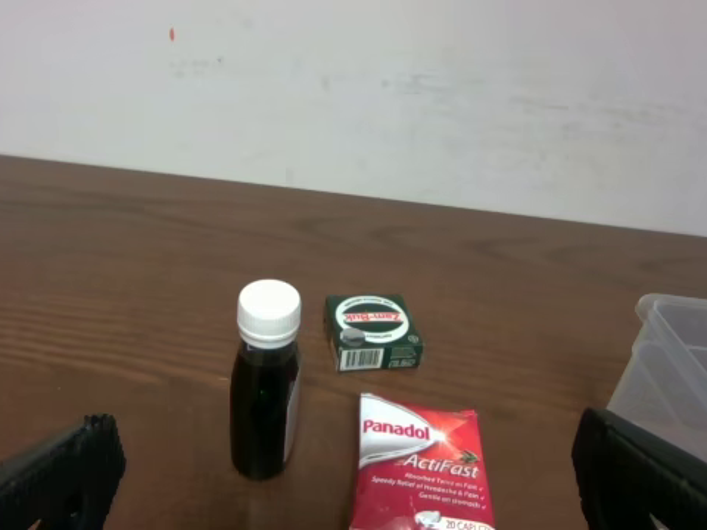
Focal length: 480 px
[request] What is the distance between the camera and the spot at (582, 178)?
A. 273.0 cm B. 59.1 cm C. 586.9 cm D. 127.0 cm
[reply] B.
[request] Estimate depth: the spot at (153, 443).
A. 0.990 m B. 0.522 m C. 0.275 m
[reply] C.
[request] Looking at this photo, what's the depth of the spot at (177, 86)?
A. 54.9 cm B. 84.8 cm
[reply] A.
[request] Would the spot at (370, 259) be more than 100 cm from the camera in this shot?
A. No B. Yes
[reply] A.
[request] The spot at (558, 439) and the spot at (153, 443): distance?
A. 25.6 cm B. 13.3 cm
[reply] A.
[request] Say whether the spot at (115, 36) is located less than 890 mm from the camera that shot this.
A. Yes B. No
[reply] A.
